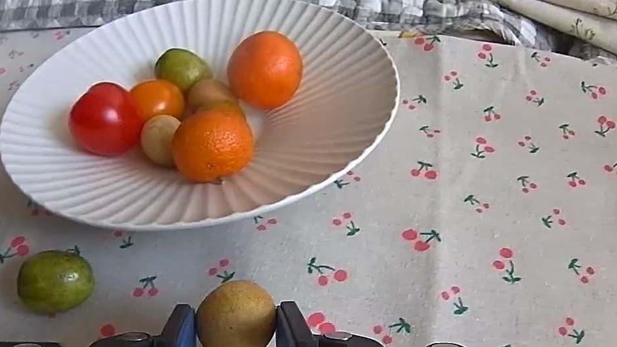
In the horizontal range covered by the green fruit at pixel <55, 281> and the orange at pixel <263, 72>, is the orange at pixel <263, 72> at the right or left end?
right
If the red tomato at pixel <106, 123> stays put and the orange at pixel <263, 72> is nudged so they separate, which way is the orange at pixel <263, 72> nudged, left or right, as the camera sees it?
right
If the red tomato at pixel <106, 123> is struck on the side facing toward the tan round fruit at pixel <238, 313>, which way does it get knocked from the camera's view, right or left?
left
Which is safer from a crop that removes the top part of the photo, the tan round fruit at pixel <238, 313> or the orange at pixel <263, 72>?
the tan round fruit
